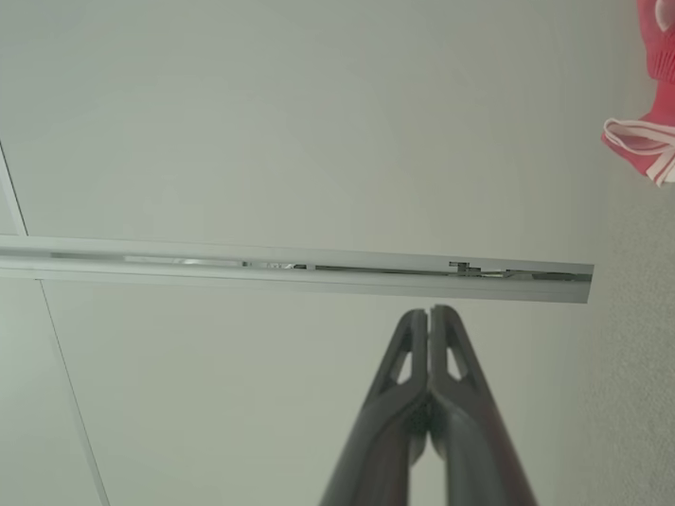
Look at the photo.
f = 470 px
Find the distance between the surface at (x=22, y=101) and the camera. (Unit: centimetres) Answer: About 83.6 cm.
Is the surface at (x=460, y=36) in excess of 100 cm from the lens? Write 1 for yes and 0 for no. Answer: 0
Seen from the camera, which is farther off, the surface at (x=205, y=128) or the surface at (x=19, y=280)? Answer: The surface at (x=19, y=280).
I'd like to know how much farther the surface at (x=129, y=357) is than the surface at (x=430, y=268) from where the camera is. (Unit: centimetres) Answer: About 15.9 cm.
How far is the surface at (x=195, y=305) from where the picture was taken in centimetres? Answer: About 89.2 cm.
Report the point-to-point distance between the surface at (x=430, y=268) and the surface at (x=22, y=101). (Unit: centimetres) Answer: About 70.1 cm.
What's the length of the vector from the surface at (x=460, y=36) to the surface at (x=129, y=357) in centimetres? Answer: About 81.5 cm.
